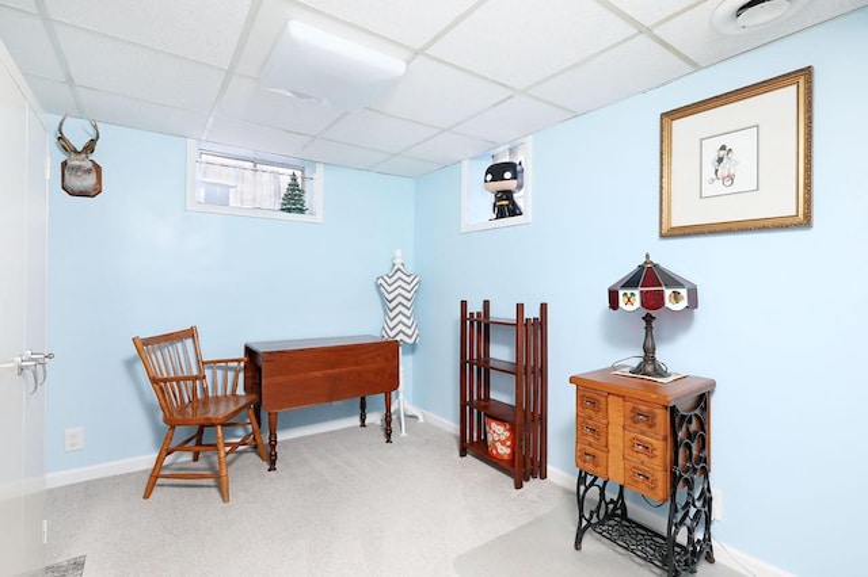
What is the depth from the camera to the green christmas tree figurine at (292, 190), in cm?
321.7
